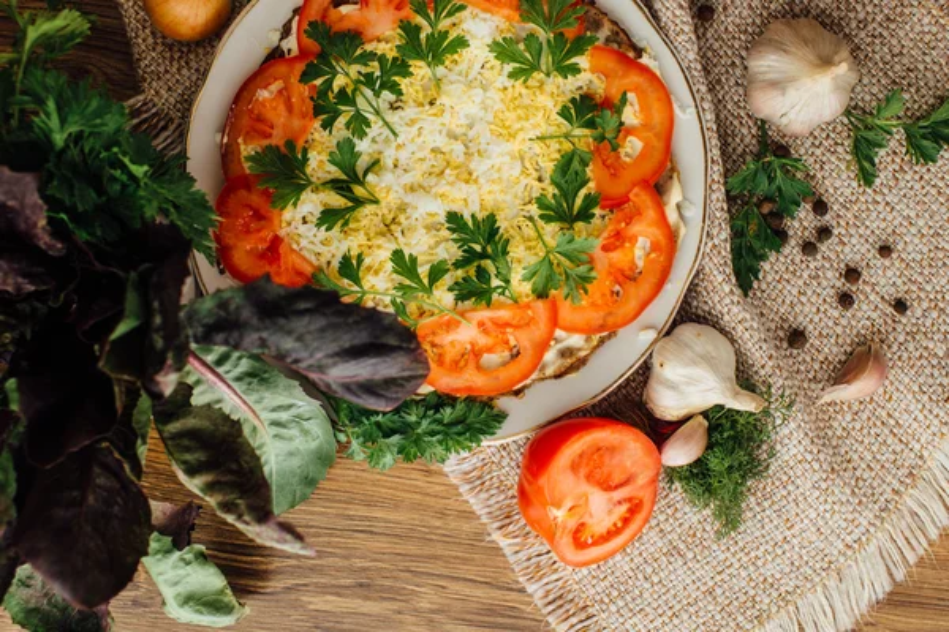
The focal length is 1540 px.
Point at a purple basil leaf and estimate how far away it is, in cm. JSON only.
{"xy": [315, 338], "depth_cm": 60.3}
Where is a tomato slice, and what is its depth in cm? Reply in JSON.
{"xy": [644, 131], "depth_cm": 68.1}
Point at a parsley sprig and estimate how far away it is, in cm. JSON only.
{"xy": [750, 218], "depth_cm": 73.6}
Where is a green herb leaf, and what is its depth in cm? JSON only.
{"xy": [222, 468], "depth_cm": 62.8}
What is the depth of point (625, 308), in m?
0.684
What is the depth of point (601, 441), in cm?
71.3
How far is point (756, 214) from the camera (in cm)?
73.4
